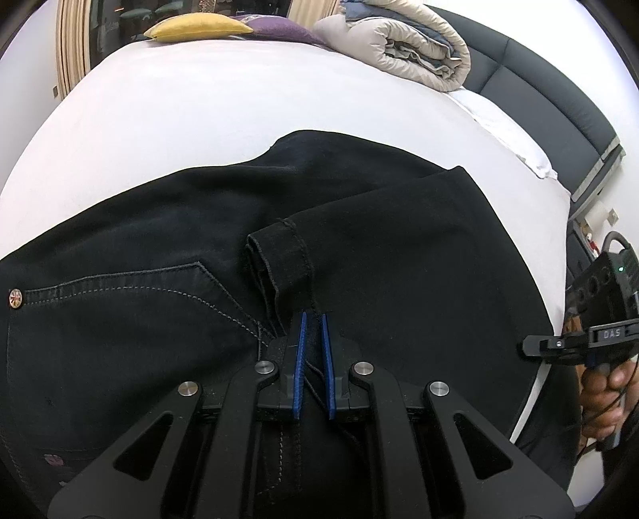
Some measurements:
Q1. depth from camera for the surface at x=330, y=155
Roughly is fine.
A1. 19cm

Q2. distance camera the surface at x=400, y=214
Roughly is fine.
A2. 15cm

Q3. distance camera the surface at x=461, y=176
Roughly is fine.
A3. 20cm

Q4. farther from camera: the surface at x=132, y=270 or the surface at x=284, y=104?
A4. The surface at x=284, y=104

Q5. Between the surface at x=461, y=176 and the surface at x=400, y=214, what's the distance? Roughly is fine.
A5. 12cm

Q6. how far apart the surface at x=344, y=246 and the surface at x=394, y=242
Roughly is fine.
A6. 4cm

Q7. What's the depth of the surface at x=394, y=242 in this frame? Roughly is fine.
A7. 15cm

